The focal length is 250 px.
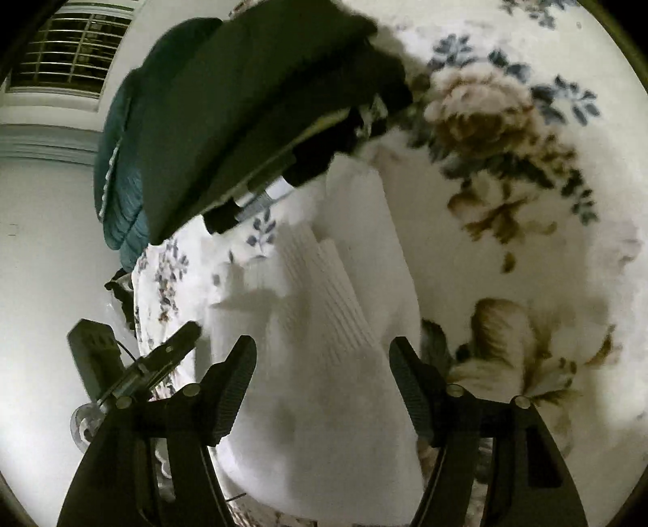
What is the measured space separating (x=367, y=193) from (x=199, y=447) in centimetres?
18.8

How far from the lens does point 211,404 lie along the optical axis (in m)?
0.07

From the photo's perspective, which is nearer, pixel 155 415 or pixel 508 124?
pixel 155 415

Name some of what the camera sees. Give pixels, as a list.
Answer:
- white ribbed garment (324, 300)
- bedspread (506, 183)

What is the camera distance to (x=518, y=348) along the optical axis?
132mm

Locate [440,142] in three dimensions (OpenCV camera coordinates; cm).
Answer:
(10.2, -12.0, 18.0)

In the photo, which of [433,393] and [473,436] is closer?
[473,436]

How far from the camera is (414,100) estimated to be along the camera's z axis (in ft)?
0.63

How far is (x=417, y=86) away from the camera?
0.19 meters

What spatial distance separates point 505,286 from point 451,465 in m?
0.14

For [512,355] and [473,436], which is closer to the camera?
[473,436]

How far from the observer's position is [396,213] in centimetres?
20.1

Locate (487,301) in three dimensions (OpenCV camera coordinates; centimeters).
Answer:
(11.7, 1.7, 15.2)

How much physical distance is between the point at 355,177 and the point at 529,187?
0.14 meters

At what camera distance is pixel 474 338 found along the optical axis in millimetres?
155

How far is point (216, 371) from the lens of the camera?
0.09 m

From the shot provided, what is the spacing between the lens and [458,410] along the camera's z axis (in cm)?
6.4

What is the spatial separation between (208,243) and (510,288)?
0.42 metres
